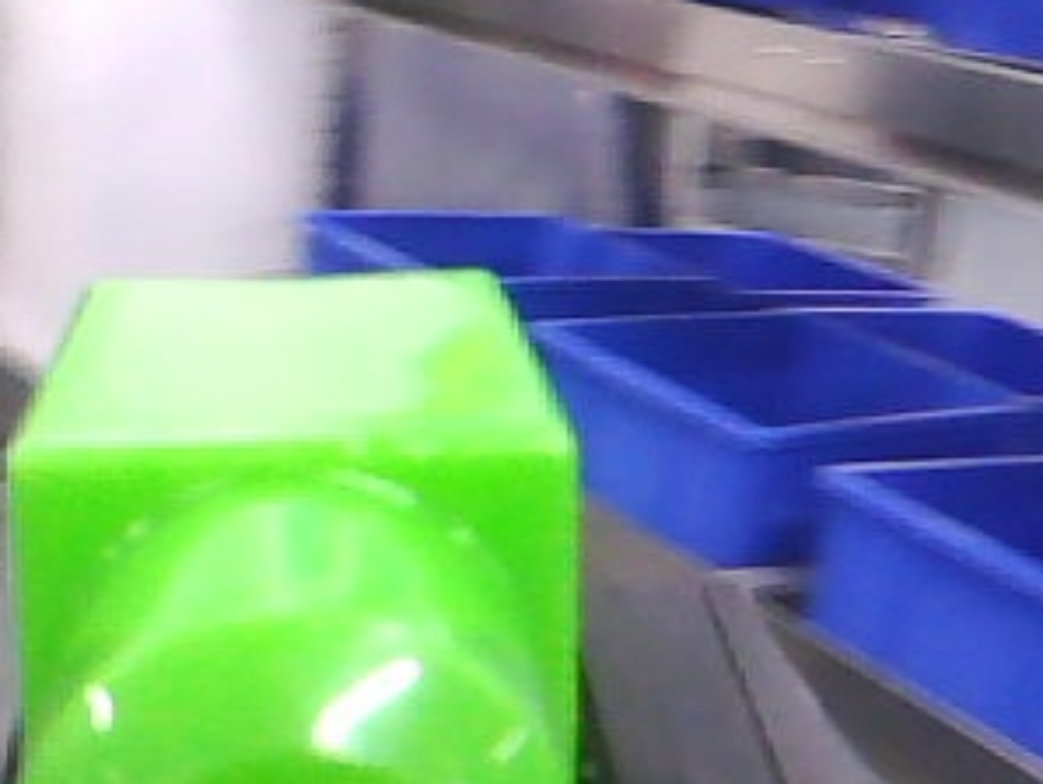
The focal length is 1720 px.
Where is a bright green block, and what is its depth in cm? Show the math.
Location: (295, 673)
Edge pixels: (22, 698), (579, 698)
Size in the image = 579 − 22 = 557 px
Actual size ≈ 2.7 cm
Distance from the camera = focal length × actual size / size in the image = 1720 × 2.7 / 557 = 8.3 cm
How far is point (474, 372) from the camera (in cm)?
9.6
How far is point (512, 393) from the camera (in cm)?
9.3
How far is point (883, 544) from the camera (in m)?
1.285
